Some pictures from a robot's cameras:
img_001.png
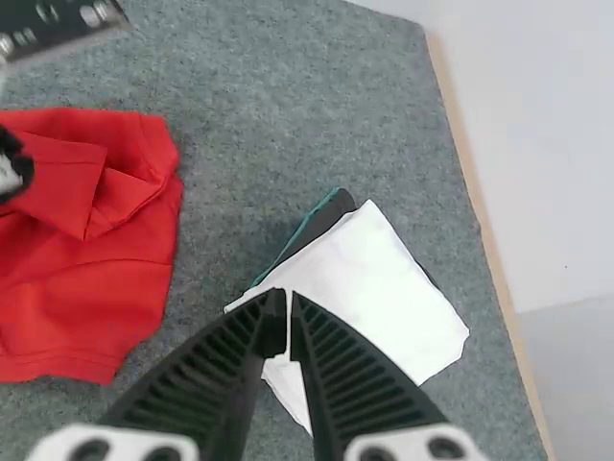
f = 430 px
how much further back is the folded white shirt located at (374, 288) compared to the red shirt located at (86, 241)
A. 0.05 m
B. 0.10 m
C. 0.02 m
A
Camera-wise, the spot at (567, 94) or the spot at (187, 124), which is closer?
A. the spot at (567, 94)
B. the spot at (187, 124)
B
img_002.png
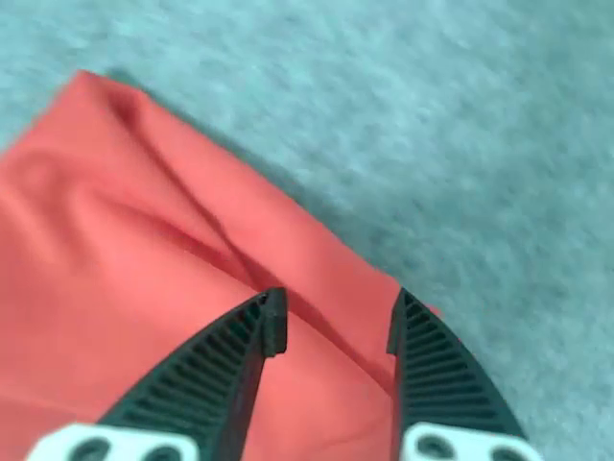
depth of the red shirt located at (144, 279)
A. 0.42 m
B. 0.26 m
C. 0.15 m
C
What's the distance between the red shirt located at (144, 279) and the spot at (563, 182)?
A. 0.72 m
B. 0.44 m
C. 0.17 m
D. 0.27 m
C
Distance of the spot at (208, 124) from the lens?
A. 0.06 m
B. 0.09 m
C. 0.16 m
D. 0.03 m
C
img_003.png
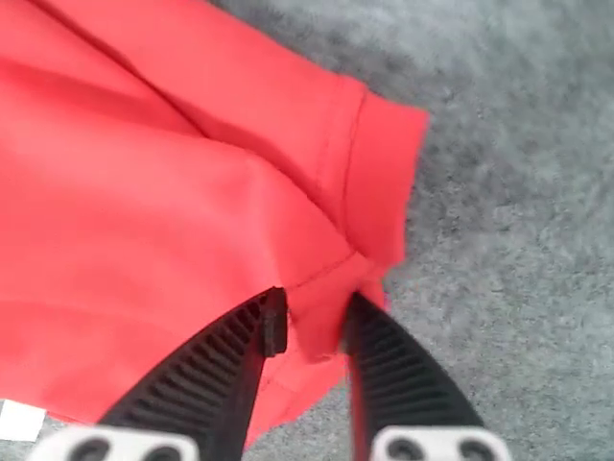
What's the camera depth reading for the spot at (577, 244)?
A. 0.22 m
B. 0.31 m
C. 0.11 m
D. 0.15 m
D
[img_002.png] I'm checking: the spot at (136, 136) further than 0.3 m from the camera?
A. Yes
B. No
B
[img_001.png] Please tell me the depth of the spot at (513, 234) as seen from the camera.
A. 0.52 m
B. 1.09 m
A
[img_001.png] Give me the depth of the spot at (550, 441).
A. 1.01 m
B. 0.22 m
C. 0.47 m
C
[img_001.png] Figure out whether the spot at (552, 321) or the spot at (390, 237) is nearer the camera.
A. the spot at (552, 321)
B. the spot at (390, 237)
B
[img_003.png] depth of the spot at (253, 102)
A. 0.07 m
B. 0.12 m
B
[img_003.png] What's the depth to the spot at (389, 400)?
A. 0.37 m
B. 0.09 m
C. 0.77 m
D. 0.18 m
B
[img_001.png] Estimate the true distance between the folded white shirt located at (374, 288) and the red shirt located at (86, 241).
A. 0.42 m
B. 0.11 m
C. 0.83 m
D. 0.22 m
D
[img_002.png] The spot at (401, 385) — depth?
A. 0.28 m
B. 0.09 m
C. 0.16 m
B
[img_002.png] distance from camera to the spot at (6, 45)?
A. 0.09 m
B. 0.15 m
B
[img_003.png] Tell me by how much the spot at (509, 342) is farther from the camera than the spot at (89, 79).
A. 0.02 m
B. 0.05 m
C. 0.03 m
B
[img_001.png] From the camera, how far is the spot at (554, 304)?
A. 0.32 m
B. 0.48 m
B
